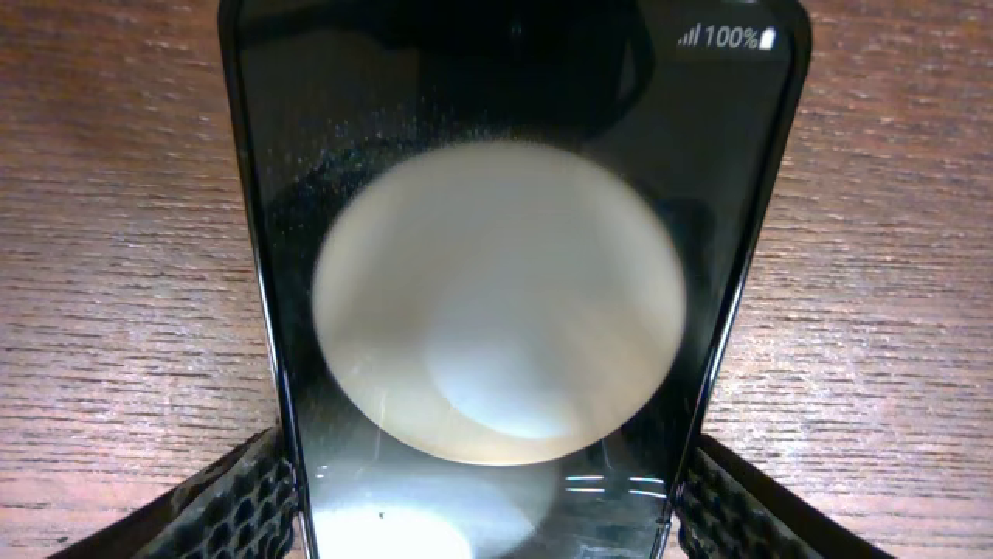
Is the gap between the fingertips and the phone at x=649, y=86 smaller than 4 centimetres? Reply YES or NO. NO
